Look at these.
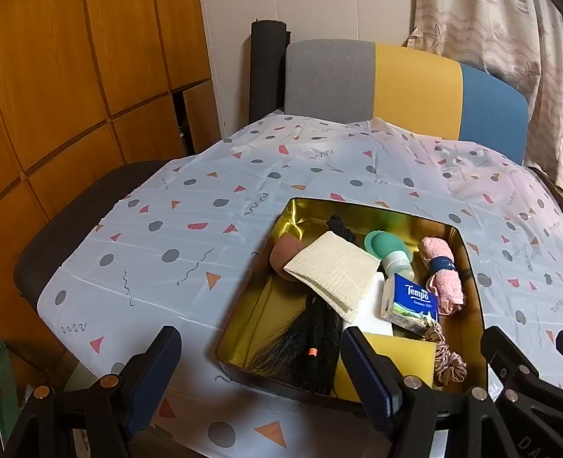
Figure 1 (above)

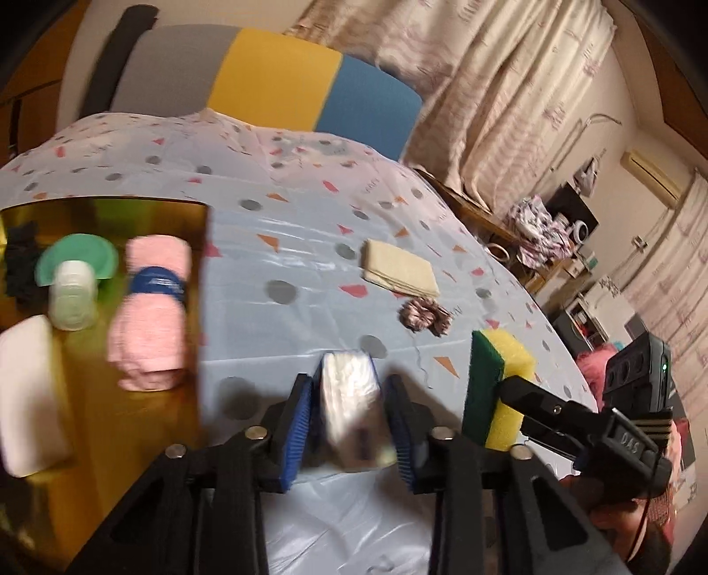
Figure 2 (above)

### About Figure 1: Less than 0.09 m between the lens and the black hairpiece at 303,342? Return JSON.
{"result": false}

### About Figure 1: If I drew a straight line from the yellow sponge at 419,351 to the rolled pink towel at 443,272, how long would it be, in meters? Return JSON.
{"result_m": 0.131}

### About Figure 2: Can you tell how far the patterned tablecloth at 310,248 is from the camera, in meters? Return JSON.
{"result_m": 0.315}

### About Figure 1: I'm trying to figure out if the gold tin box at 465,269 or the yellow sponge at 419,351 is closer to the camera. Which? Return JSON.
{"result": "yellow sponge"}

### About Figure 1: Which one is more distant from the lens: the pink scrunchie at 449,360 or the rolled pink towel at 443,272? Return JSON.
{"result": "rolled pink towel"}

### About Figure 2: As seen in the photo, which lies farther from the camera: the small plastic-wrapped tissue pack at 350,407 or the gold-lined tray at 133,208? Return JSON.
{"result": "gold-lined tray"}

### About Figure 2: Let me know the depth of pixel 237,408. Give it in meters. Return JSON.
{"result_m": 0.154}

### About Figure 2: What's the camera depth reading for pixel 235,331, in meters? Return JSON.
{"result_m": 0.193}

